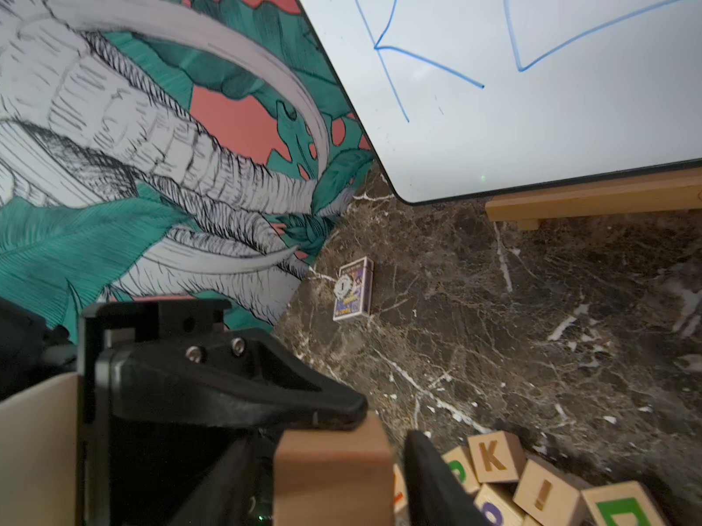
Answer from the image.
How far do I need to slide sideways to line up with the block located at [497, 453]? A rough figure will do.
right 5 in

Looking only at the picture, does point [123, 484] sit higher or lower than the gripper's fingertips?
lower

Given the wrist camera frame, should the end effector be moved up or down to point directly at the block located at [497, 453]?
down

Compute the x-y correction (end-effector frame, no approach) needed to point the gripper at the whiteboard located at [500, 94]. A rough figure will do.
right 5 in, up 4 in

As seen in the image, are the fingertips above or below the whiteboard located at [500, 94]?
below

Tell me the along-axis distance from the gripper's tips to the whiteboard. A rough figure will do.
8 in

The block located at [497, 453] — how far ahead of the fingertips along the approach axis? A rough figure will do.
3 in

